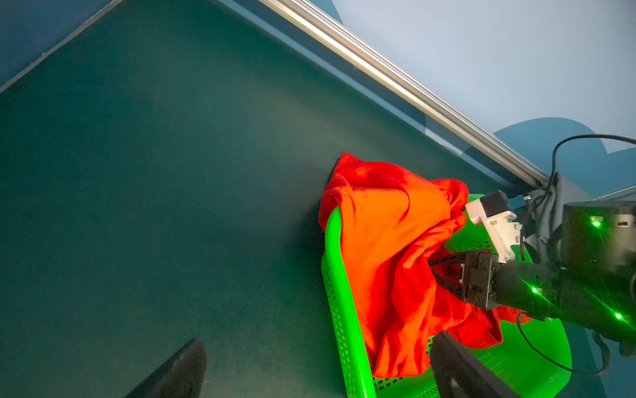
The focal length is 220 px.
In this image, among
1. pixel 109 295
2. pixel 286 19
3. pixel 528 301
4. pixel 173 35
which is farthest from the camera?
pixel 286 19

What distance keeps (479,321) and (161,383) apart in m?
0.414

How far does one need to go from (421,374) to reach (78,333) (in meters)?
0.368

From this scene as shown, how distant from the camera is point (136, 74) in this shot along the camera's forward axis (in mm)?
296

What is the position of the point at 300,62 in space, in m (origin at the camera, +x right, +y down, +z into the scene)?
(-0.029, -0.266, 0.444)

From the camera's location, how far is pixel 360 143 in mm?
434

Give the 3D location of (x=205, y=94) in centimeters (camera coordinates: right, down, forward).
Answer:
(-16.2, -15.2, 32.8)

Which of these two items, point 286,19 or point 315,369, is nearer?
point 315,369

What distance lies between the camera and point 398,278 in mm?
300

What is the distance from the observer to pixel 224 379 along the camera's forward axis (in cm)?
22.4

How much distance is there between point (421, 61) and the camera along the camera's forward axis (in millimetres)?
456

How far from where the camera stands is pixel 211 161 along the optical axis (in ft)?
0.972

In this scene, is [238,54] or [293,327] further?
[238,54]

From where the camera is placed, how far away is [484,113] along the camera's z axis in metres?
0.520

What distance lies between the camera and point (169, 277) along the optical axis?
23.5cm

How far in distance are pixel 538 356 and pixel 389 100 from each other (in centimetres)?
48.4

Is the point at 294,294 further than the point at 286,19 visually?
No

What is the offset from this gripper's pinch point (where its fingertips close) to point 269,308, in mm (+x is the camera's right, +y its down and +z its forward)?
(-54, 64, 170)

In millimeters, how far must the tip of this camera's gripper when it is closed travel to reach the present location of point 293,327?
197

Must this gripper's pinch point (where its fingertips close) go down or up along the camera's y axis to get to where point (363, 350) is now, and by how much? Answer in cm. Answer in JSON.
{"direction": "down", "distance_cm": 6.0}

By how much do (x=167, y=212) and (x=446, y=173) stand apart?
55.3 cm

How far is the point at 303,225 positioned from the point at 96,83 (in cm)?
30.6

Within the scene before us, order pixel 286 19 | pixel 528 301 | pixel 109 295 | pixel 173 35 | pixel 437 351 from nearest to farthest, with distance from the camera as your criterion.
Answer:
pixel 437 351 < pixel 109 295 < pixel 528 301 < pixel 173 35 < pixel 286 19

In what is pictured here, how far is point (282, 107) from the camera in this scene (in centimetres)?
38.3

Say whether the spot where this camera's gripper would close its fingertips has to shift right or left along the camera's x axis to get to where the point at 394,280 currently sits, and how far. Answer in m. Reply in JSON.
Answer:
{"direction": "right", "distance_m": 0.110}

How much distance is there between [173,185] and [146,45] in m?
0.209

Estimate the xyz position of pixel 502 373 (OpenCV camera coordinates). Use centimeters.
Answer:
(26.1, 22.0, 30.9)
